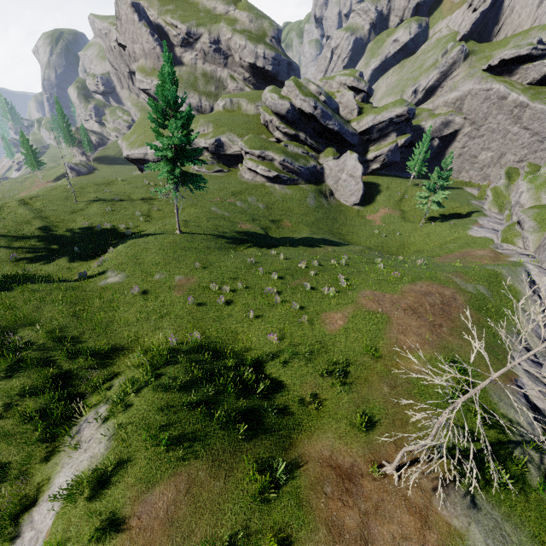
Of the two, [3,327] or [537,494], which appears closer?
[537,494]

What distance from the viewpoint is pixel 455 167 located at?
59.8 metres

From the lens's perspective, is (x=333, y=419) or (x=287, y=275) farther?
(x=287, y=275)

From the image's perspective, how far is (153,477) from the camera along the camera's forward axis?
867 centimetres

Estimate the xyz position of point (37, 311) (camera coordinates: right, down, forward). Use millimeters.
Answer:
(-14163, 2331, 16391)

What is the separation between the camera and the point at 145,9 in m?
61.9

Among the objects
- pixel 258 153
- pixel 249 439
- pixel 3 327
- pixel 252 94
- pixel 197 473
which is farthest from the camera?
pixel 252 94

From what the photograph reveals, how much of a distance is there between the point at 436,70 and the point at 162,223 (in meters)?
70.6

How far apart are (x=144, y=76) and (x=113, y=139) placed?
79.9ft

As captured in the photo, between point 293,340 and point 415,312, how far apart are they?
864cm

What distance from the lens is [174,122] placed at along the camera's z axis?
867 inches

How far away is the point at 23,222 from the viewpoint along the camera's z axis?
29156 millimetres

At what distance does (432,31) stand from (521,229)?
247ft

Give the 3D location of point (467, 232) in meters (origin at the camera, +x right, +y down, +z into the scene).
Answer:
(26.02, -5.41, 36.44)

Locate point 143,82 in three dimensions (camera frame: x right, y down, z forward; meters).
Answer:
(-29.93, -44.15, 63.22)

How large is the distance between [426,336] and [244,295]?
12.0 meters

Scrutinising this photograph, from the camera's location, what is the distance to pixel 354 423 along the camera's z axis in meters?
11.3

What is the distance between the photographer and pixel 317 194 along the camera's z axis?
48.2 meters

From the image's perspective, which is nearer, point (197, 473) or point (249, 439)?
point (197, 473)

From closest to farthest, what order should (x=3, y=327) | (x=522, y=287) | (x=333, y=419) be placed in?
1. (x=333, y=419)
2. (x=3, y=327)
3. (x=522, y=287)

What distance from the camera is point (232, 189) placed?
4356cm

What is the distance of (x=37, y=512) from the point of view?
8922 millimetres

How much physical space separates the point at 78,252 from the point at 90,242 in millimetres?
1921
